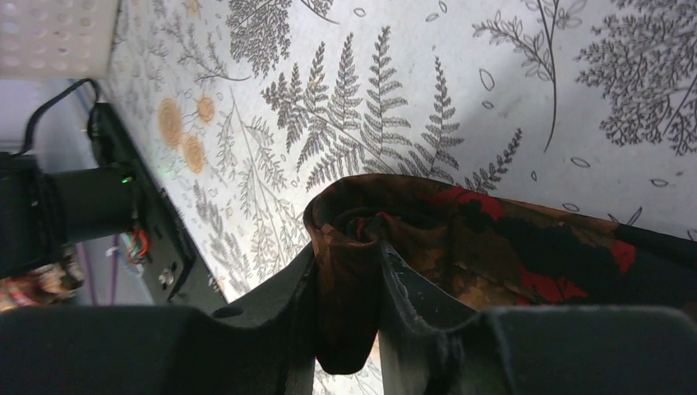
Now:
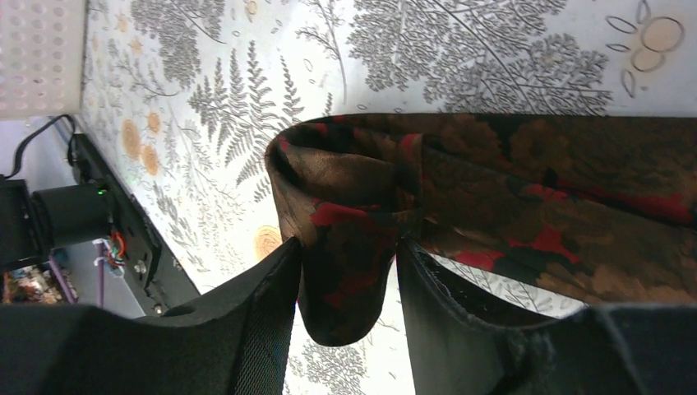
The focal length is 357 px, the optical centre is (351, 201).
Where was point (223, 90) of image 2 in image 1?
[323, 88]
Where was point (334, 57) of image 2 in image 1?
[544, 76]
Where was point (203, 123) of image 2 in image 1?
[281, 125]
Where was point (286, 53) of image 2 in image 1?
[447, 55]
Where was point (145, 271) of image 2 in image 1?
[171, 282]
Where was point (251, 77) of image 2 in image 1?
[373, 79]
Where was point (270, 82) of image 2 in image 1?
[407, 92]
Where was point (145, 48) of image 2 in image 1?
[206, 12]
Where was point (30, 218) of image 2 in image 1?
[40, 206]
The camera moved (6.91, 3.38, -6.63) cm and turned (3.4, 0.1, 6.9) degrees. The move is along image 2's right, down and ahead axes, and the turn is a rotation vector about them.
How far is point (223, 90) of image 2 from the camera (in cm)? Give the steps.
In image 1: (323, 88)
Lens distortion: small
Corrected for the turn = (323, 88) rotated by (-3.4, -0.1, -6.9) degrees = (311, 115)
Disparity in x = 311 − 223 = 88 px
Pixels from centre = 311 − 351 = -40 px
Depth = (focal length × move right − pixels from centre × move ahead) / disparity = (357 × 6.91 − (-40) × (-6.63)) / 88 = (2466.87 − 265.2) / 88 = 2201.67 / 88 = 25.0 cm
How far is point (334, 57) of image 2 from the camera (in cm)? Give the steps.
In image 1: (544, 76)
Lens distortion: small
Corrected for the turn = (544, 76) rotated by (-3.4, -0.1, -6.9) degrees = (524, 78)
Disparity in x = 524 − 334 = 190 px
Pixels from centre = 524 − 351 = 173 px
Depth = (focal length × move right − pixels from centre × move ahead) / disparity = (357 × 6.91 − 173 × (-6.63)) / 190 = (2466.87 − (-1146.99)) / 190 = 3613.86 / 190 = 19.0 cm
